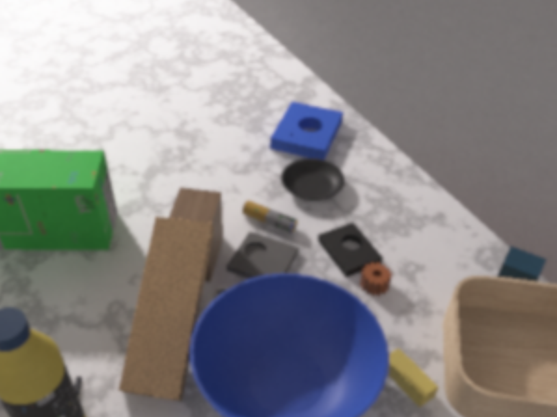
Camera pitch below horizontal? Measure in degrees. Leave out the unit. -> 43
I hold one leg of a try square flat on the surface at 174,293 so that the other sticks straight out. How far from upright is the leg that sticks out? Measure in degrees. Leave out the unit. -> 25
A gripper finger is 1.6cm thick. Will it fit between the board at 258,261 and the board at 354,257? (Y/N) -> Y.
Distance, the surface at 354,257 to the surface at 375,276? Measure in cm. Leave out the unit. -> 3.9
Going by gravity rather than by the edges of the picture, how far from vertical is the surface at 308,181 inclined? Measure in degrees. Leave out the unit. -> 89
